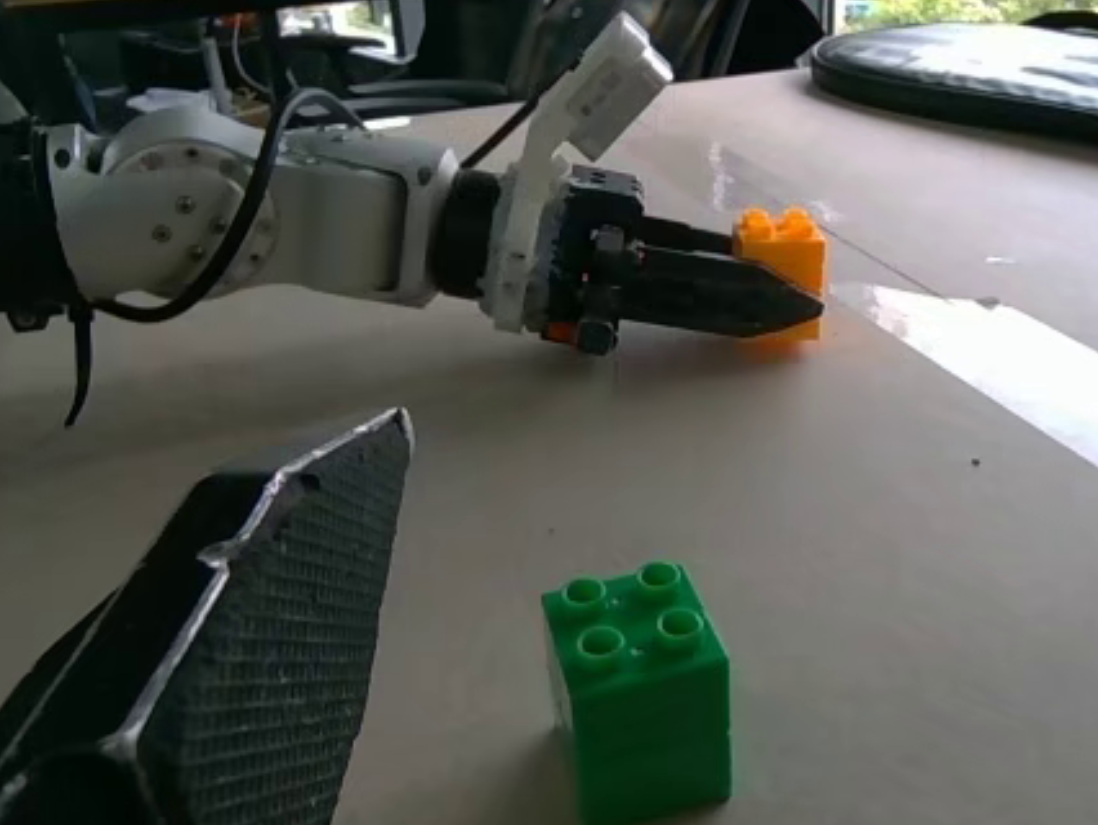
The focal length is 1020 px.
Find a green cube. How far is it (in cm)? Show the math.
Location: (637, 689)
Opposite edges: (620, 576), (670, 816)
Span in the image = sqrt((670 - 620)**2 + (816 - 576)**2) = 245 px
Actual span ~ 4.9 cm
Distance from the camera = focal length * actual span / span in the image = 1020 * 4.9 / 245 = 20.4 cm
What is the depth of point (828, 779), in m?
0.21
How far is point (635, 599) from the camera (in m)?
0.21
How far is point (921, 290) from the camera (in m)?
0.42
